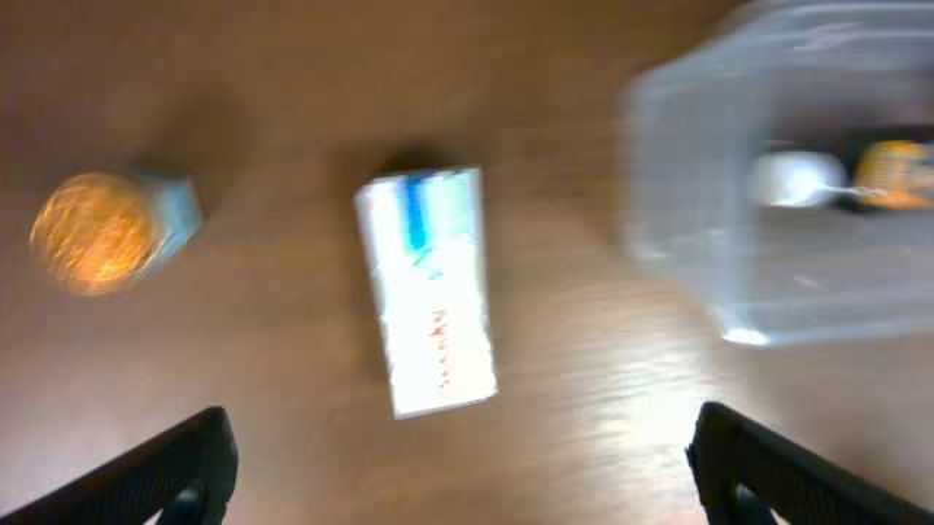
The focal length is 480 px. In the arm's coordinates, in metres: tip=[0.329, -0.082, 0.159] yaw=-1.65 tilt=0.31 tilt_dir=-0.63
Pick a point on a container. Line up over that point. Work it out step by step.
Container: at (812, 70)
Going straight down, the gripper lands at: (418, 278)
Gap right in the picture ≈ 0.236 m
Gap up in the picture ≈ 0.113 m
Picture right, in the arm's axes = (cos(yaw), sin(yaw)) = (cos(-1.65), sin(-1.65)) = (-0.079, -0.997)
Picture up, in the arm's axes = (-sin(yaw), cos(yaw)) = (0.997, -0.079)
Move = gap right · picture right + gap up · picture up = 0.236 · (-0.079, -0.997) + 0.113 · (0.997, -0.079) = (0.094, -0.244) m
Goal = tip + move = (0.329, -0.082) + (0.094, -0.244) = (0.423, -0.326) m
Distance to move = √(0.094² + (-0.244)²) = 0.261 m
Lined up already (within 0.02 m)? 0.261 ≥ 0.02, so no
